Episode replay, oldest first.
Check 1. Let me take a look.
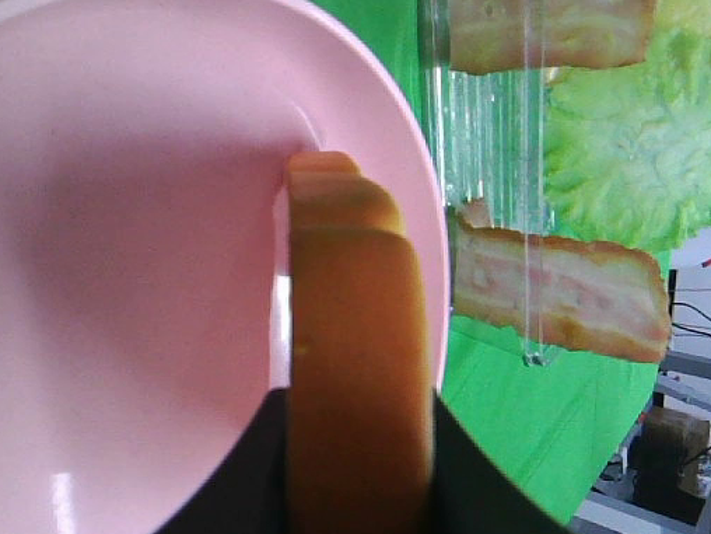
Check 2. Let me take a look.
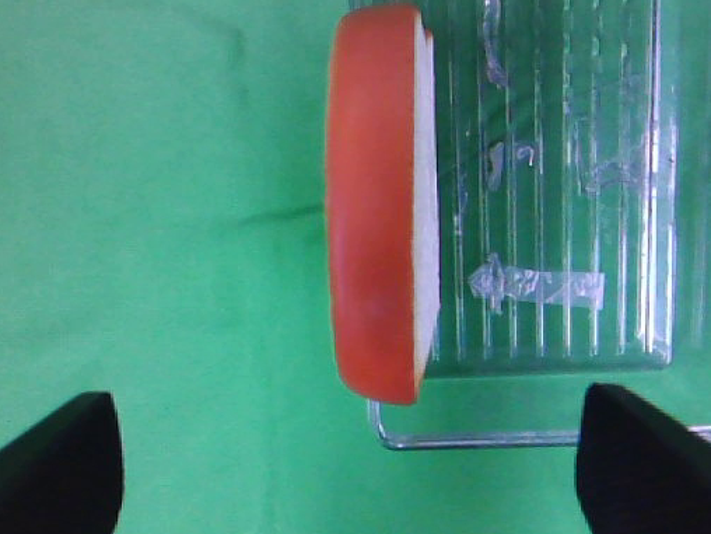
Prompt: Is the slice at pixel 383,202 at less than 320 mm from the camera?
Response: yep

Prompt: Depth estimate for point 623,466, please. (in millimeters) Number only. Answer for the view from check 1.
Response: 3010

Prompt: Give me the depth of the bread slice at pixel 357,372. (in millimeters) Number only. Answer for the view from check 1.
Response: 84

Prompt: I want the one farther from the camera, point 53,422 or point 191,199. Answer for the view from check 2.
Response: point 191,199

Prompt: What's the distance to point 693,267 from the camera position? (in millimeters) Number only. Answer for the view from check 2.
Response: 286

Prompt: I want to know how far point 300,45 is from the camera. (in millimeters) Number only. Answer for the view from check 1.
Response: 177

